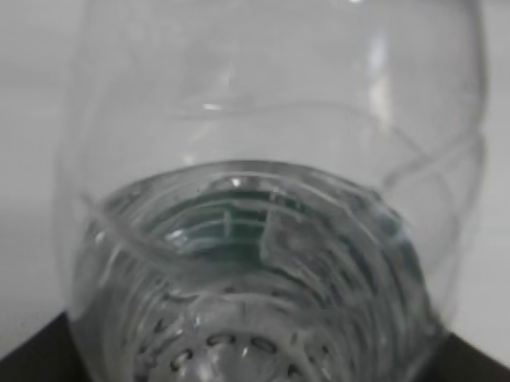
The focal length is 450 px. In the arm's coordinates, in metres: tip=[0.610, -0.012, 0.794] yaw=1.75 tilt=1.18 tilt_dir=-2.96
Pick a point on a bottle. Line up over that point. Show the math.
Bottle: pixel (275, 206)
Where the gripper would land: (234, 373)
Gap right in the picture ≈ 0.017 m
Gap up in the picture ≈ 0.063 m
Picture right, in the arm's axes = (cos(yaw), sin(yaw)) = (cos(1.75), sin(1.75)) = (-0.178, 0.984)
Picture up, in the arm's axes = (-sin(yaw), cos(yaw)) = (-0.984, -0.178)
Move = gap right · picture right + gap up · picture up = 0.017 · (-0.178, 0.984) + 0.063 · (-0.984, -0.178) = (-0.065, 0.006) m
Goal = tip + move = (0.610, -0.012) + (-0.065, 0.006) = (0.545, -0.006) m
Length of the move = √((-0.065)² + 0.006²) = 0.065 m
Already lined up (within 0.02 m)? 0.065 ≥ 0.02, so no
